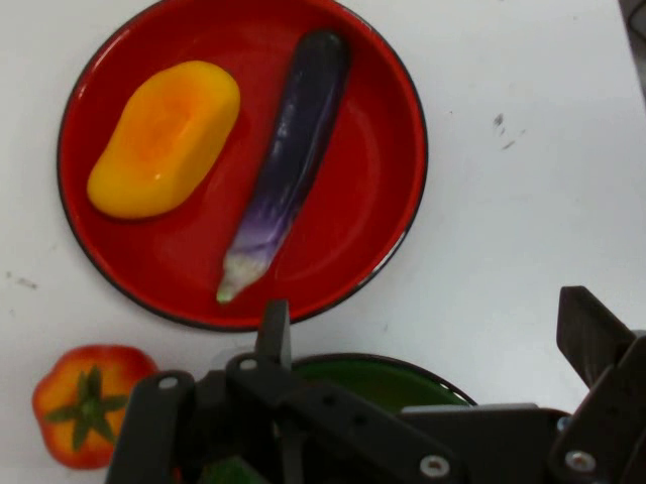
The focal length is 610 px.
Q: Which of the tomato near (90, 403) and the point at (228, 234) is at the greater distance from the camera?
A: The point at (228, 234).
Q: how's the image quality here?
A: bright and a little soft
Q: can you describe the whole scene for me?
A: a red plate with a dark rim sits on a white table, holding a long purple eggplant and a smooth yellow-orange item that looks like a mango. a red tomato with a green top lies on the table nearby. black gripper parts cover the bottom of the view, partly hiding a green dish with a dark rim.
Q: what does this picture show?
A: it's a view from above of a gripper over a white table with some toy-looking produce, a red plate and a partly hidden green dish.
